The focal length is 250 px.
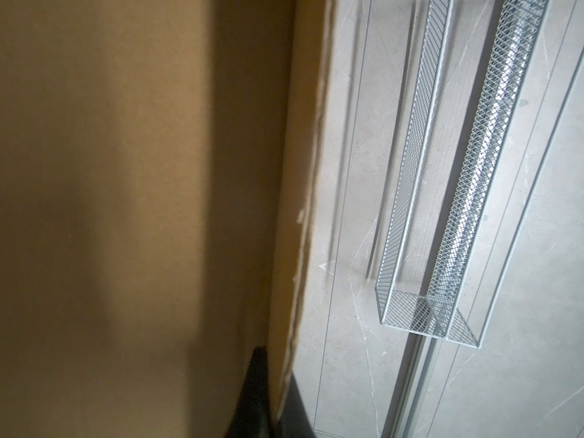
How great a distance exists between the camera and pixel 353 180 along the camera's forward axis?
44.1 centimetres

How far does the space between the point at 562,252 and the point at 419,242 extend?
0.688ft

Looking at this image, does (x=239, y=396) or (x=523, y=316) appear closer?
(x=239, y=396)

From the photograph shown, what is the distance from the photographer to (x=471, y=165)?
1.292 ft

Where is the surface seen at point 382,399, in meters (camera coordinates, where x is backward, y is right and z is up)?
(-0.574, 0.201, -0.382)

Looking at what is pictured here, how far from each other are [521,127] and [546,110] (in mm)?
32

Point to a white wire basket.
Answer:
(430, 190)

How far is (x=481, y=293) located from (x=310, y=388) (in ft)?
1.342

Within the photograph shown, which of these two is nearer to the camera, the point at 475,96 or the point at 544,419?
the point at 475,96

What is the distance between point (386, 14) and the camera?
1.215ft

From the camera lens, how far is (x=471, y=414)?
0.554 meters

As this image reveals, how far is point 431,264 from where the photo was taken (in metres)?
0.460

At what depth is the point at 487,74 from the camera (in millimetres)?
363

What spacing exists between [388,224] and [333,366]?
1.084 feet

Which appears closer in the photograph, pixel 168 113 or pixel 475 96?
pixel 168 113

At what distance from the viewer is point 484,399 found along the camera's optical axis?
53.8cm

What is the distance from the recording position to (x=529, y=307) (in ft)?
1.541

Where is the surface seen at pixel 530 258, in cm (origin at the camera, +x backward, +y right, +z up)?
(-44.6, 39.3, -6.2)
